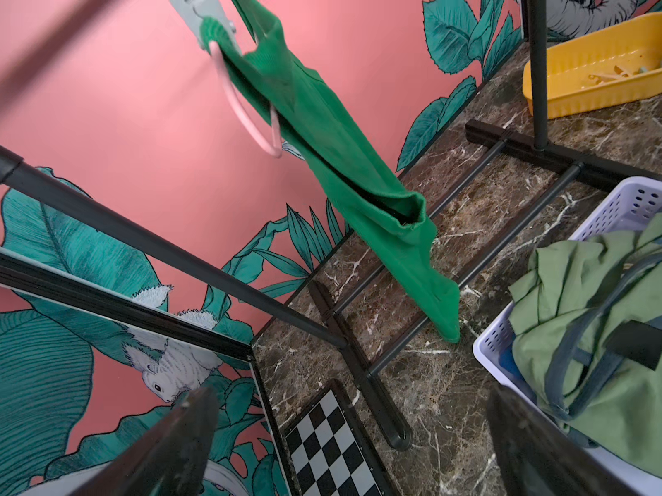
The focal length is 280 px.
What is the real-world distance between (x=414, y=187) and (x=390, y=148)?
12.9 centimetres

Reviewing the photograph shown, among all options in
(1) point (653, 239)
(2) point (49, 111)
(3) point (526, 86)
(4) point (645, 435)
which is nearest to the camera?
(4) point (645, 435)

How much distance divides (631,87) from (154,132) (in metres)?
0.873

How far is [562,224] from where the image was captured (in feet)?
1.551

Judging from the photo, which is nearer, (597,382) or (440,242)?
(597,382)

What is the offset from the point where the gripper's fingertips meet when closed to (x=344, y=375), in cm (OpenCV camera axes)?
(2.3, 20.1, 49.1)

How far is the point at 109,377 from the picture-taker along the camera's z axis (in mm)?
491

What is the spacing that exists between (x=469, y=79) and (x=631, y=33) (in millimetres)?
332

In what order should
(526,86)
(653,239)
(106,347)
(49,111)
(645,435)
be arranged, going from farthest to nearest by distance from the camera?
1. (526,86)
2. (106,347)
3. (49,111)
4. (653,239)
5. (645,435)

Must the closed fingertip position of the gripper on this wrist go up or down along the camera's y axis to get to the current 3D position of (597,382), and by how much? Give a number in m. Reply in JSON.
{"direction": "down", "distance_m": 0.091}

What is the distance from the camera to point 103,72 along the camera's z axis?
0.453 meters

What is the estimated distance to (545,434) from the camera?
0.068 metres

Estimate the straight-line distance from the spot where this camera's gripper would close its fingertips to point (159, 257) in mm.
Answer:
306

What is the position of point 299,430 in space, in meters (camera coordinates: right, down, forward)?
(-0.059, 0.334, 0.558)

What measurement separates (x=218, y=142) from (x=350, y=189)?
44.5cm

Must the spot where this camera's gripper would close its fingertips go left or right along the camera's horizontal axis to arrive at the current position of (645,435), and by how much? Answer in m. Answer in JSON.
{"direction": "right", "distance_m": 0.304}

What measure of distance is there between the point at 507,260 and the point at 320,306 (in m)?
0.408

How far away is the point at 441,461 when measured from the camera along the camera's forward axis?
0.425 metres

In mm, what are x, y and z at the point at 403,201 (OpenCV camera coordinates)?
(65, -39, 245)

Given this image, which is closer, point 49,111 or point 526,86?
point 49,111

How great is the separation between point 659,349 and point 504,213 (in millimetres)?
333

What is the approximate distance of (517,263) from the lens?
48.7 centimetres

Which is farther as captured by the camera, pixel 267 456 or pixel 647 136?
pixel 267 456

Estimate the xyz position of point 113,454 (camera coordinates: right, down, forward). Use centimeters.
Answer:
(-29.8, 26.7, 41.2)

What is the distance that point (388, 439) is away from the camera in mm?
449

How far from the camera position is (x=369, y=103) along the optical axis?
0.670m

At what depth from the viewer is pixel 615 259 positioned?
1.113 feet
